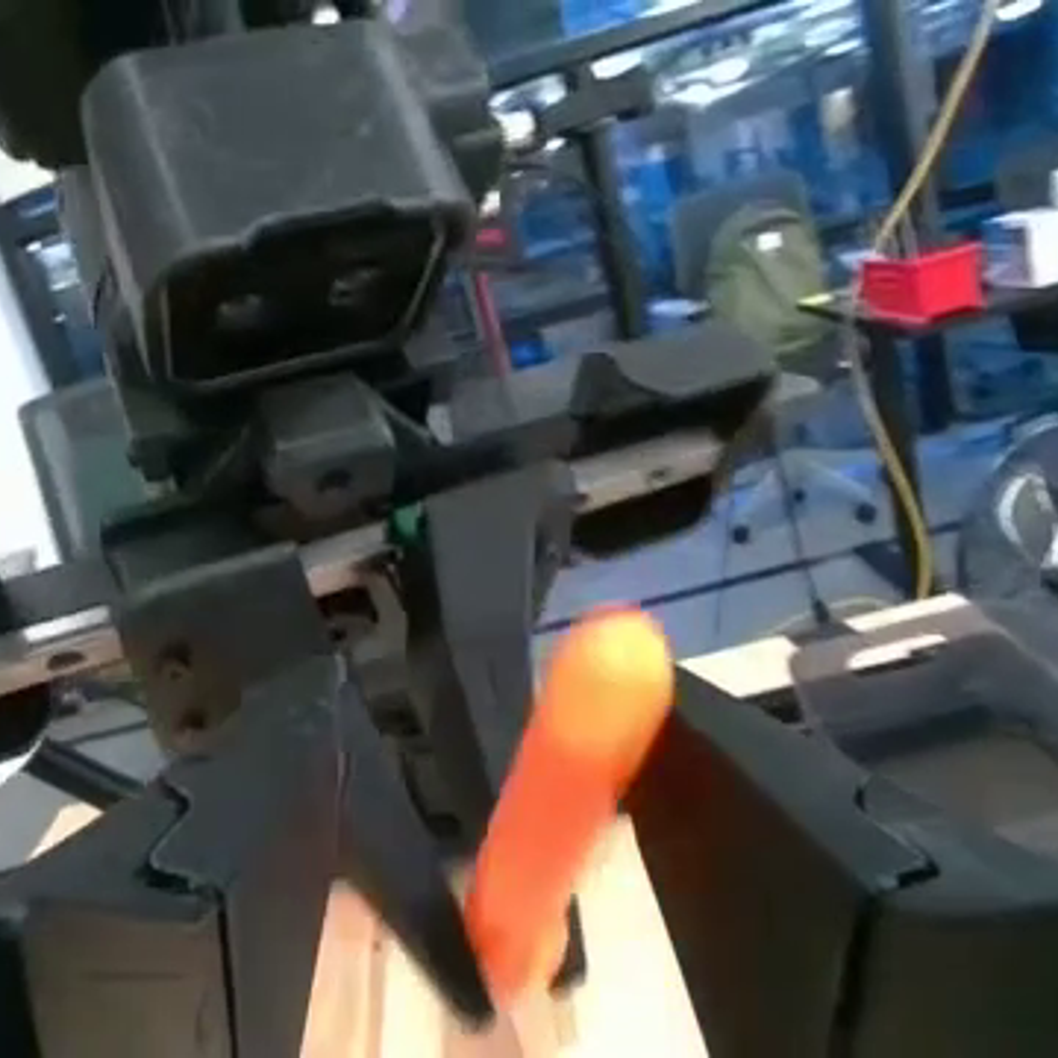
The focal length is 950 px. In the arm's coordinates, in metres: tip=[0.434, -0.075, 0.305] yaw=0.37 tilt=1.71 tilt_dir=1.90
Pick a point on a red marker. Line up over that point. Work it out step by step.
Red marker: at (606, 692)
Where the gripper would land: (537, 854)
Error right in the image ≈ 0.011 m
Error up in the image ≈ -0.019 m, after correcting for the viewing angle (in raw pixels, the point is above the landing spot)
Image right, in the arm's axes = (cos(yaw), sin(yaw)) = (cos(0.37), sin(0.37)) = (0.932, 0.362)
Image up, in the arm's axes = (-sin(yaw), cos(yaw)) = (-0.362, 0.932)
Move = error right * image right + error up * image up = 0.011 * (0.932, 0.362) + (-0.019) * (-0.362, 0.932) = (0.017, -0.014) m
Goal = tip + move = (0.434, -0.075) + (0.017, -0.014) = (0.451, -0.089) m
Distance to move = sqrt(0.017^2 + (-0.014)^2) = 0.022 m
Lined up before moving (within 0.02 m)? 0.022 >= 0.02, so no
